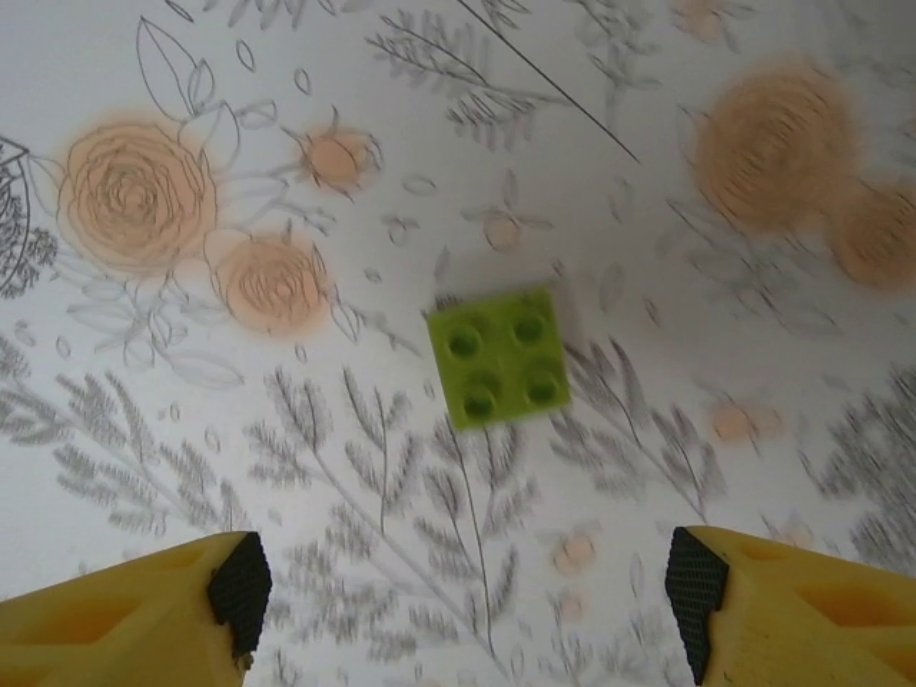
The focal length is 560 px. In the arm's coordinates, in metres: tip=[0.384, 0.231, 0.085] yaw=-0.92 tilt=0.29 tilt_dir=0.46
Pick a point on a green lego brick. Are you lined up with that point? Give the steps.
Green lego brick: pixel (497, 347)
Where the gripper would land: (451, 428)
Offset right in the image ~ 0.011 m
Offset up in the image ~ 0.027 m
Image right, in the arm's axes = (cos(yaw), sin(yaw)) = (cos(-0.92), sin(-0.92)) = (0.606, -0.796)
Image up, in the arm's axes = (-sin(yaw), cos(yaw)) = (0.796, 0.606)
Move = offset right * image right + offset up * image up = 0.011 * (0.606, -0.796) + 0.027 * (0.796, 0.606) = (0.028, 0.008) m
Target = tip + move = (0.384, 0.231) + (0.028, 0.008) = (0.412, 0.239) m
Length of the move = sqrt(0.028**2 + 0.008**2) = 0.029 m
Lined up (within 0.02 m)? 0.029 >= 0.02, so no
